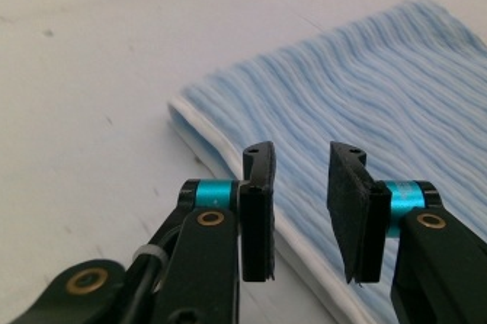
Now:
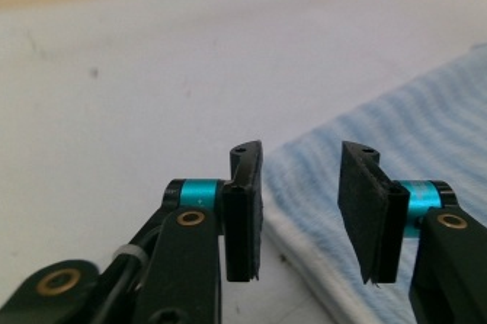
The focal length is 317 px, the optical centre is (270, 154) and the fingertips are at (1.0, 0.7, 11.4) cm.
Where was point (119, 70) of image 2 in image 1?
[72, 31]
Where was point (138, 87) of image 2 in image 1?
[88, 44]
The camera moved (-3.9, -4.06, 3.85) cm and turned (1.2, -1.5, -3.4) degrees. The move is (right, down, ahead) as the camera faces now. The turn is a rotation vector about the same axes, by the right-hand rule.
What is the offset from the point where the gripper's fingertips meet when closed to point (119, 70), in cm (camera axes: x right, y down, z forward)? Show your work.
Same point in image 1: (72, 31)
Lens distortion: small
With the camera's turn undone = (72, 31) rotated by (-1.2, 1.5, 3.4) degrees = (92, 29)
Disparity in y = 29 - 70 = -41 px
Pixels from centre = 29 - 154 = -125 px
Depth = (focal length * move down - pixels from centre * move ahead) / disparity = (317 * (-4.06) - (-125) * 3.85) / (-41) = (-1287.02 - (-481.25)) / (-41) = -805.77 / (-41) = 19.7 cm
Right of the camera = (x - centre x) * depth / focal length = (119 - 270) * 19.7 / 317 = -9.4 cm
Down from the camera = (y - centre y) * depth / focal length = (70 - 154) * 19.7 / 317 = -5.2 cm
From the fingertips = (right, down, depth) - fingertips = (-9.4, -5.2, 19.7) - (1.0, 0.7, 11.4) = (-10.4, -5.9, 8.3) cm
Would closing now pinch that exact spot? no
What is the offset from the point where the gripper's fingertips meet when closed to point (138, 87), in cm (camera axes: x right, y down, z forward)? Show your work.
Same point in image 1: (88, 44)
Lens distortion: small
With the camera's turn undone = (88, 44) rotated by (-1.2, 1.5, 3.4) degrees = (107, 43)
Disparity in y = 43 - 87 = -44 px
Pixels from centre = 43 - 154 = -111 px
Depth = (focal length * move down - pixels from centre * move ahead) / disparity = (317 * (-4.06) - (-111) * 3.85) / (-44) = (-1287.02 - (-427.35)) / (-44) = -859.67 / (-44) = 19.5 cm
Right of the camera = (x - centre x) * depth / focal length = (138 - 270) * 19.5 / 317 = -8.1 cm
Down from the camera = (y - centre y) * depth / focal length = (87 - 154) * 19.5 / 317 = -4.1 cm
From the fingertips = (right, down, depth) - fingertips = (-8.1, -4.1, 19.5) - (1.0, 0.7, 11.4) = (-9.1, -4.8, 8.1) cm
Would closing now pinch that exact spot? no
